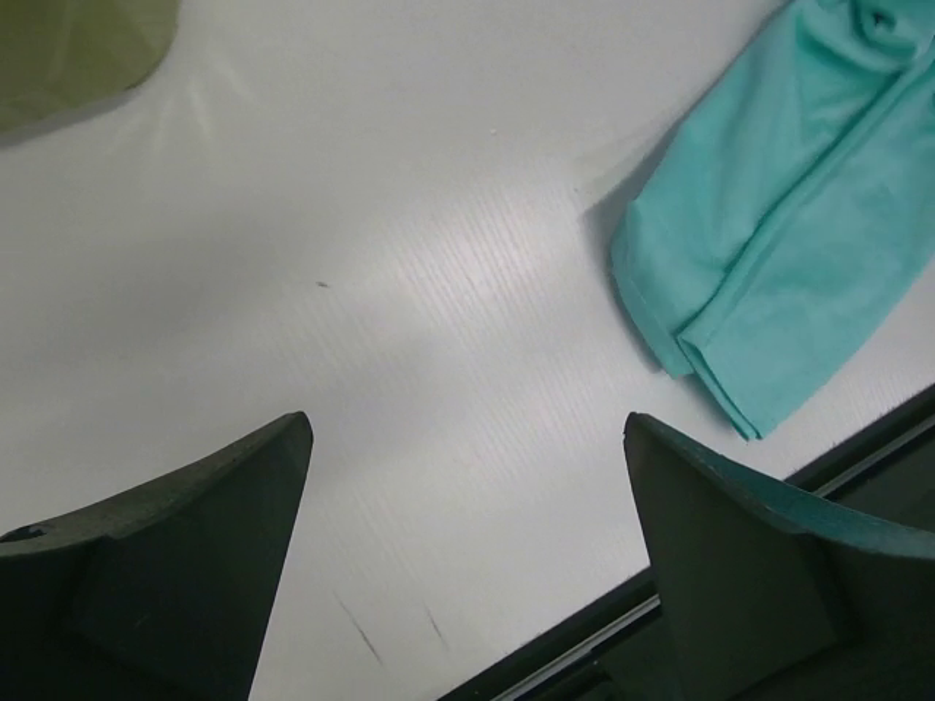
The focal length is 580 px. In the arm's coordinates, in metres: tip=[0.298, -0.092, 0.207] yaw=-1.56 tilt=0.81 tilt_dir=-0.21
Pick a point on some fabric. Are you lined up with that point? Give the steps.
Fabric: at (777, 234)
Going straight down, the gripper lands at: (396, 357)
Gap right in the picture ≈ 0.252 m
Gap up in the picture ≈ 0.077 m
Picture right, in the arm's axes = (cos(yaw), sin(yaw)) = (cos(-1.56), sin(-1.56)) = (0.011, -1.000)
Picture up, in the arm's axes = (-sin(yaw), cos(yaw)) = (1.000, 0.011)
Move = gap right × picture right + gap up × picture up = 0.252 × (0.011, -1.000) + 0.077 × (1.000, 0.011) = (0.080, -0.251) m
Target = tip + move = (0.298, -0.092) + (0.080, -0.251) = (0.378, -0.343) m
Distance to move = √(0.080² + (-0.251)²) = 0.263 m
Lined up (within 0.02 m)? 0.263 ≥ 0.02, so no
